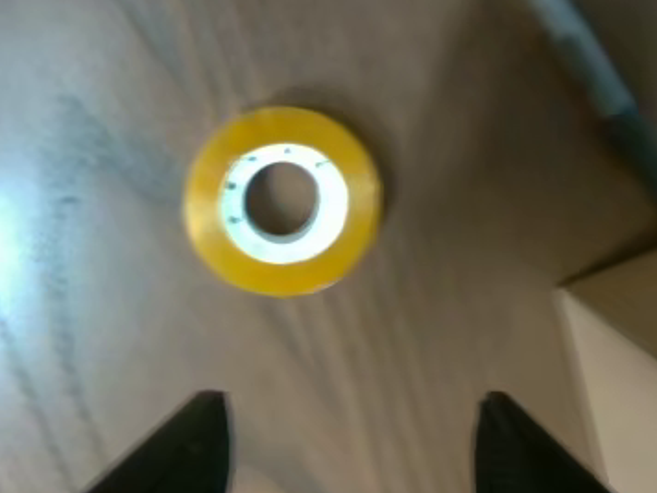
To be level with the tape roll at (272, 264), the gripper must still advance 8.1 centimeters.
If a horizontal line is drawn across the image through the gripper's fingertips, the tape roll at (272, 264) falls above it.
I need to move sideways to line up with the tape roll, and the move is 2.2 centimeters left.
